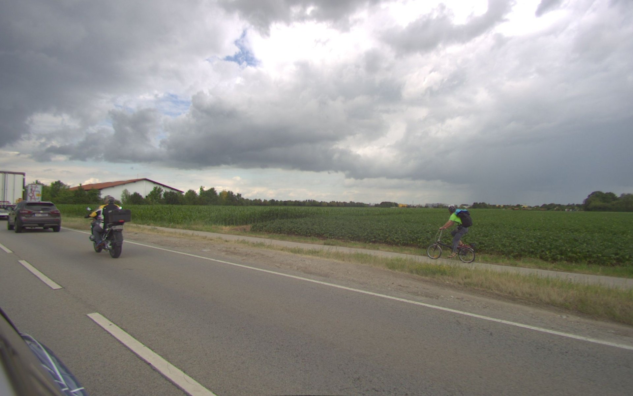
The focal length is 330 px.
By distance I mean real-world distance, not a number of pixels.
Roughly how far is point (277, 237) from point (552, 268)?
1193 cm

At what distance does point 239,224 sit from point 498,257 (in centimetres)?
1961

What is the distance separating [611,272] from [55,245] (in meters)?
17.6

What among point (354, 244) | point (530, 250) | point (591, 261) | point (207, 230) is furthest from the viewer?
point (207, 230)

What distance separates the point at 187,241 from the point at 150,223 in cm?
1545

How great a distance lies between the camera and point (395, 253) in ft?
40.3

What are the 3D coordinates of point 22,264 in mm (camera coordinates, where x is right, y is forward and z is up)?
(-6912, 7859, -1559)

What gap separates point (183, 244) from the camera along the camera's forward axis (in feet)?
41.5

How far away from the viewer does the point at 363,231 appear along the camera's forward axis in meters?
16.0

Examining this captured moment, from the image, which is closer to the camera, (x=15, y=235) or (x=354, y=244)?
(x=354, y=244)

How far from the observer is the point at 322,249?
12910 mm

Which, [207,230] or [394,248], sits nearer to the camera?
[394,248]

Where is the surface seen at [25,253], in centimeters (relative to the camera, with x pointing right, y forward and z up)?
(-839, 965, -161)

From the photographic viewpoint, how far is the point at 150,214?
29.8 metres

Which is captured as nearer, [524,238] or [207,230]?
[524,238]

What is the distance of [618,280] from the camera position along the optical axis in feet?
26.4

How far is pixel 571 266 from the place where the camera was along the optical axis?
9562 millimetres

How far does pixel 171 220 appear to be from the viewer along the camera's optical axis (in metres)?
26.9

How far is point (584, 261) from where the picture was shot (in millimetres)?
9991

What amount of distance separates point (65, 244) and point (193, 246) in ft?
15.9

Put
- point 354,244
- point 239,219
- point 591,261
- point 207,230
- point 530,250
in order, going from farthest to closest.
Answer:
point 239,219
point 207,230
point 354,244
point 530,250
point 591,261

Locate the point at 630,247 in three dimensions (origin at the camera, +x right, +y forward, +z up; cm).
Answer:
(964, 996, -149)

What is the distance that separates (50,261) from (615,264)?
50.6 ft
